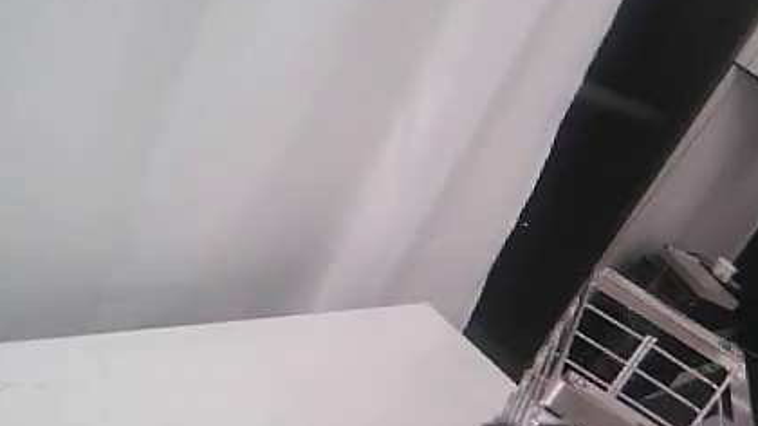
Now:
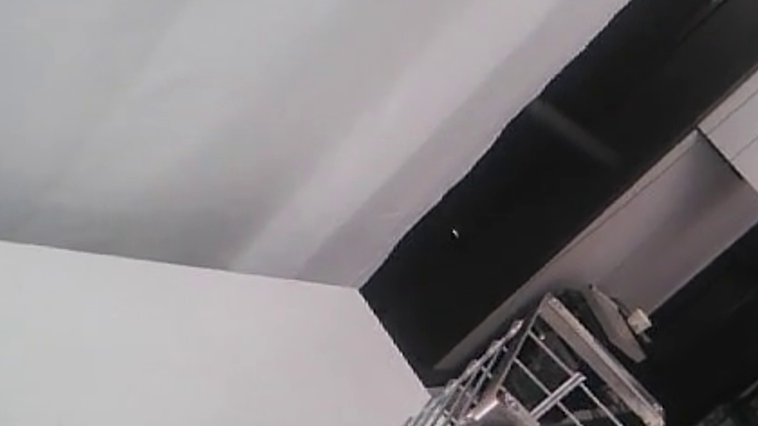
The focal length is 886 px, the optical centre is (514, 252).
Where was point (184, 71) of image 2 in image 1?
[210, 135]
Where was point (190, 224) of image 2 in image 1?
[255, 278]
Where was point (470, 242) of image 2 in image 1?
[541, 230]
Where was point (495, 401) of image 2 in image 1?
[561, 383]
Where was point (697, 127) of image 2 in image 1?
[734, 62]
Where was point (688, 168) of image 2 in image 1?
[737, 104]
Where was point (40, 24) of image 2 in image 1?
[65, 125]
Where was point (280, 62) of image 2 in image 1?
[297, 104]
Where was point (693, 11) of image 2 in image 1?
out of view
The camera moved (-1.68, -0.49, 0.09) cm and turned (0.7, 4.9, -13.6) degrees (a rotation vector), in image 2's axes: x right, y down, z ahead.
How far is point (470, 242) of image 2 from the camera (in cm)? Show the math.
Same point in image 1: (541, 230)
Lens distortion: small
With the camera's turn undone = (541, 230) rotated by (-0.7, -4.9, 13.6) degrees = (469, 239)
Shift in y = 239 − 242 = -3 px, too small to triangulate
Depth by eye ≈ 234.1 cm
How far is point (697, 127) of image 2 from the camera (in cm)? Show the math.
Same point in image 1: (734, 62)
Lens distortion: small
With the camera's turn undone = (734, 62) rotated by (-0.7, -4.9, 13.6) degrees = (691, 124)
Shift in x = 691 − 697 = -6 px, too small to triangulate
Depth by eye ≈ 232.5 cm
